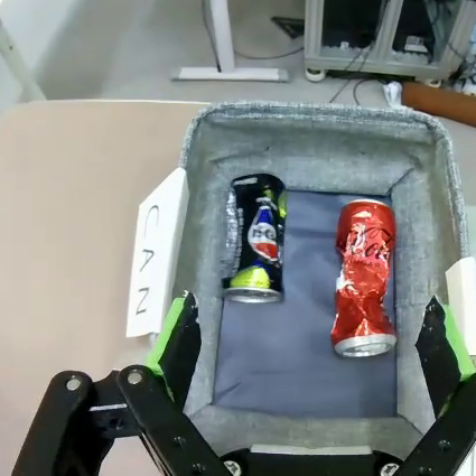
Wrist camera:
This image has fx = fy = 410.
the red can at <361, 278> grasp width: 44mm
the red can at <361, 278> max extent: 137mm
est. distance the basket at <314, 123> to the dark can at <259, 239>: 113mm
